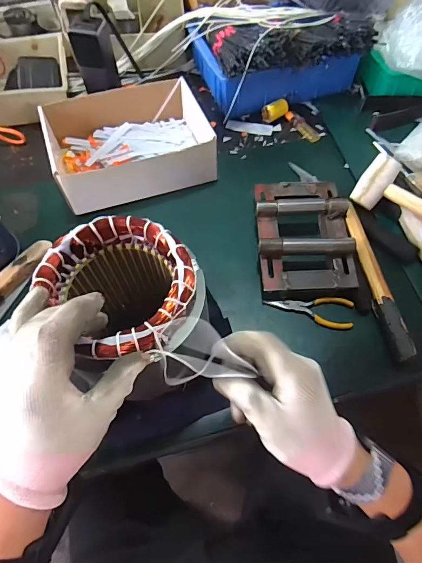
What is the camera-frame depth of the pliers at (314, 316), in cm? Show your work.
Edges: (263, 303), (354, 303)
Real size across the view ≈ 12.7 cm
Size in pixels = 354 - 263 = 91 px
Focal length ≈ 350 px
Distance = focal length * real size / size in pixels = 350 * 12.7 / 91 = 48.8 cm
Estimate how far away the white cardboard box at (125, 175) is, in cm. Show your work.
Edges: (50, 169), (213, 129)
Real size across the view ≈ 27.5 cm
Size in pixels = sqrt((213 - 50)^2 + (169 - 129)^2) = 168 px
Distance = focal length * real size / size in pixels = 350 * 27.5 / 168 = 57.3 cm
